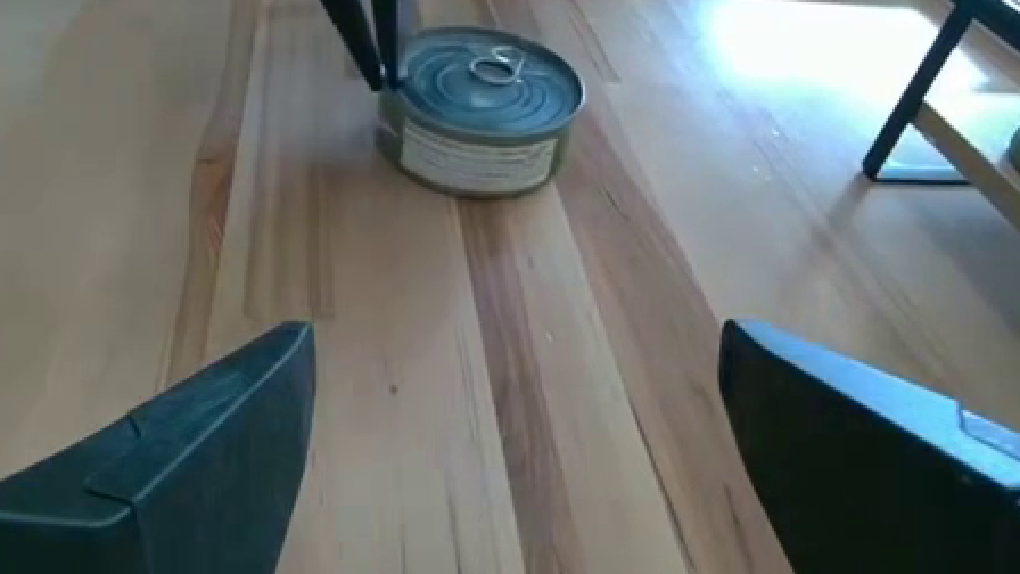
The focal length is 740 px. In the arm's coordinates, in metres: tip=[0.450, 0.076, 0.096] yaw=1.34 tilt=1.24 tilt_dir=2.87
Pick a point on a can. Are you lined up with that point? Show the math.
Can: pixel (481, 108)
Going straight down, the gripper lands: below the image
Offset right in the image ≈ 0.007 m
Offset up in the image ≈ 0.187 m
Image right, in the arm's axes = (cos(yaw), sin(yaw)) = (cos(1.34), sin(1.34)) = (0.229, 0.973)
Image up, in the arm's axes = (-sin(yaw), cos(yaw)) = (-0.973, 0.229)
Move = offset right * image right + offset up * image up = 0.007 * (0.229, 0.973) + 0.187 * (-0.973, 0.229) = (-0.180, 0.050) m
Goal = tip + move = (0.450, 0.076) + (-0.180, 0.050) = (0.270, 0.126) m
Distance to move = sqrt((-0.180)^2 + 0.050^2) = 0.187 m
Lined up (within 0.02 m)? 0.187 >= 0.02, so no
